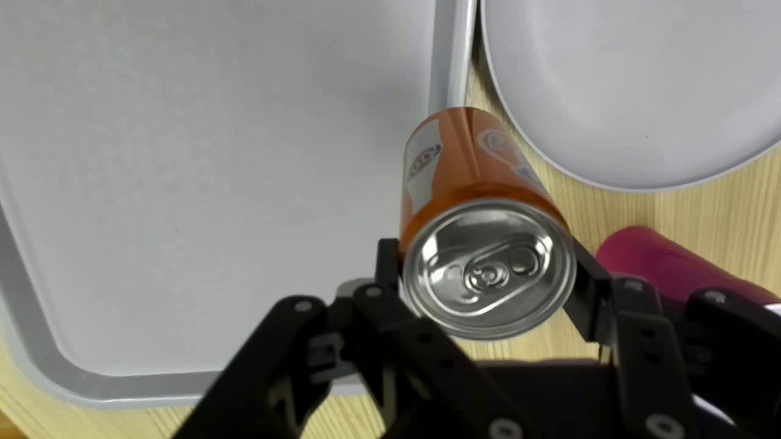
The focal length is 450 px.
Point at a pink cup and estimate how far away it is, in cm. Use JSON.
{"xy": [638, 253], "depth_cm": 31.6}
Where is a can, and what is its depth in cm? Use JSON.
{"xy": [486, 250], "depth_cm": 14.2}
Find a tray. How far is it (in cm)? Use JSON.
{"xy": [210, 119], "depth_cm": 26.9}
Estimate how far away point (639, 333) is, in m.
0.094
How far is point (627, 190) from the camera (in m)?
0.304
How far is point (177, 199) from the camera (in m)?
0.289
